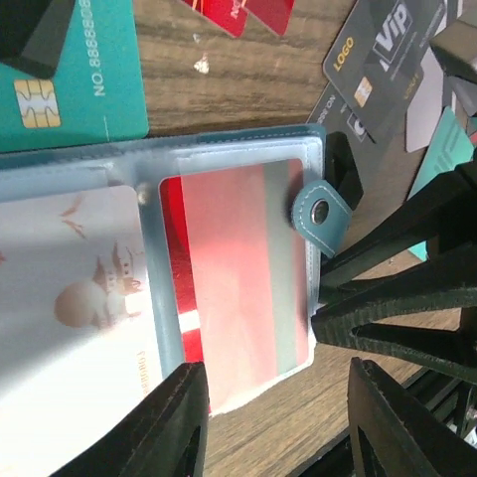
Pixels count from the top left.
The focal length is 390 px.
If the teal card at (449, 149) were picked up and set down right beside the teal-green card at (10, 109), would it have moved mostly away from the camera or toward the camera?
[A] away from the camera
[B] toward the camera
B
If the photo were flipped vertically, which side would the teal card at (449, 149) be on, left or right?
[A] left
[B] right
B
If the red credit card at (225, 15) were turned to face the teal card at (449, 149), would it be facing to the right or left in the photo?
[A] right
[B] left
A
Which would a tape measure from the camera show a smaller reading for, the teal-green card at (10, 109) or the teal card at (449, 149)?
[A] the teal-green card
[B] the teal card
A
In a top-to-bottom list of what's in the photo, would the teal card at (449, 149) be placed after the black VIP card at (375, 57)?
[A] no
[B] yes
B
Pulling a string tight with the black VIP card at (375, 57) as the anchor and the red credit card at (225, 15) as the far end, which way does it stretch in the image, right or left?
[A] left
[B] right
A
